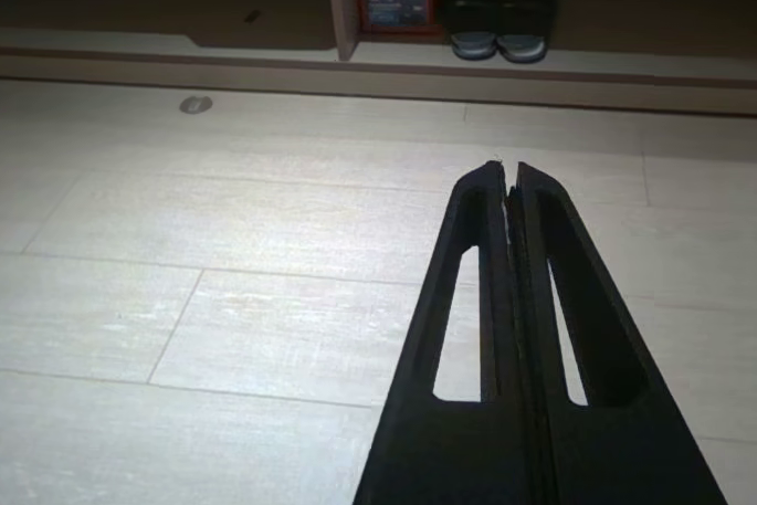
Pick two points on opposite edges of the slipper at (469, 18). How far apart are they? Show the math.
Physical size ≈ 10.6 cm
Opposite edges: (441, 18), (498, 18)
Size in pixels = 498 - 441 = 57 px
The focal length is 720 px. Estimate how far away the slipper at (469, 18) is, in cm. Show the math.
Distance = focal length · physical size / size in pixels = 720 · 10.6 / 57 = 133.9 cm
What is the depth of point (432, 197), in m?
1.121
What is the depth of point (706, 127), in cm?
124.6
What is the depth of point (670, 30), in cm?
134.1
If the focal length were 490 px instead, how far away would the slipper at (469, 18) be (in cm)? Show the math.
Distance = focal length · physical size / size in pixels = 490 · 10.6 / 57 = 91.1 cm
